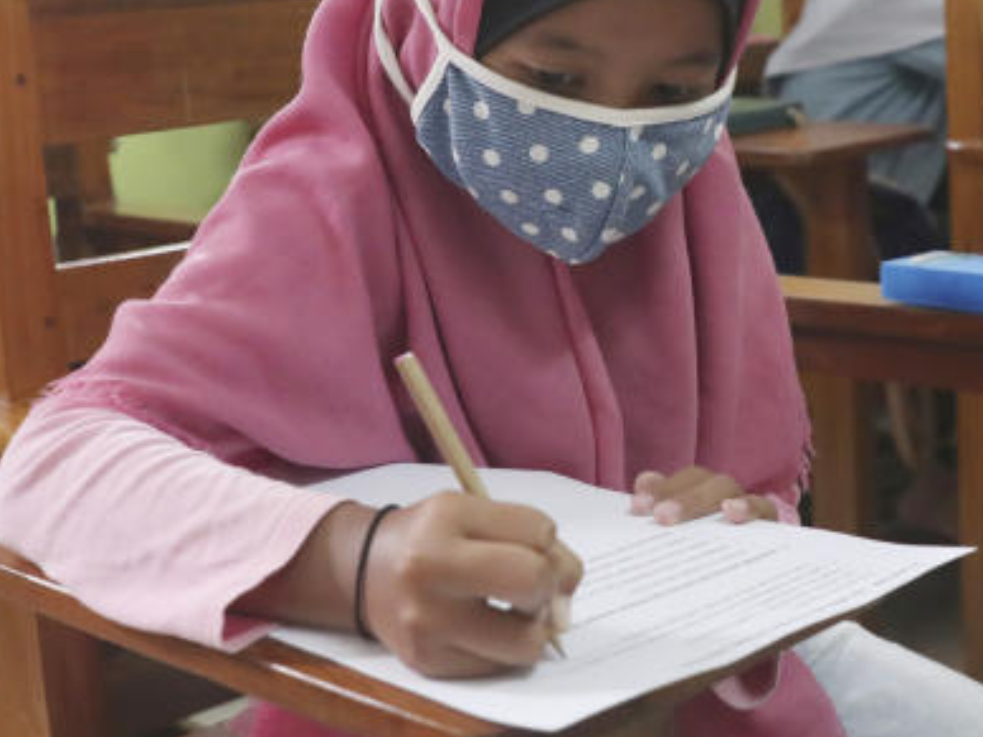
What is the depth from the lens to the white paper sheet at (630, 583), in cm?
77.0
